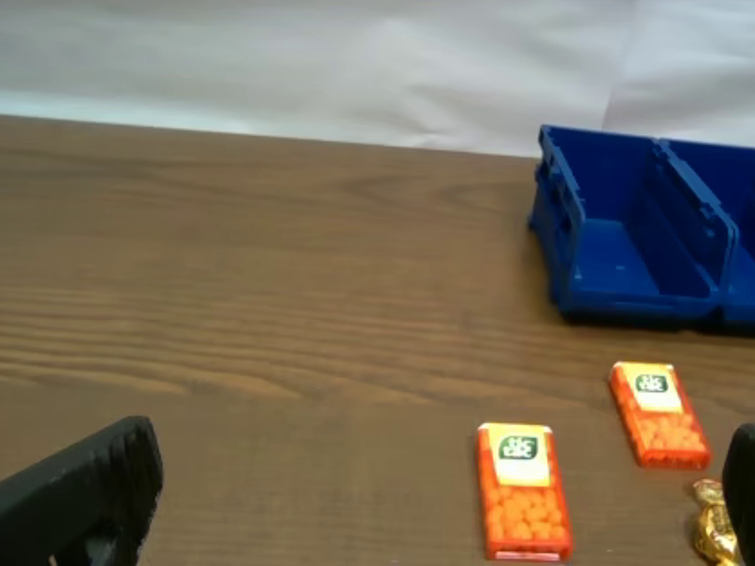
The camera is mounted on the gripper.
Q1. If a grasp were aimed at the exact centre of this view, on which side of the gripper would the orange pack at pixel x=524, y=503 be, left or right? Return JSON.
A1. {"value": "right"}

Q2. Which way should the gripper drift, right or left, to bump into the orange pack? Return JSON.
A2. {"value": "right"}

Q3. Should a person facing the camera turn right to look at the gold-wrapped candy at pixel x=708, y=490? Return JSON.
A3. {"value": "no"}

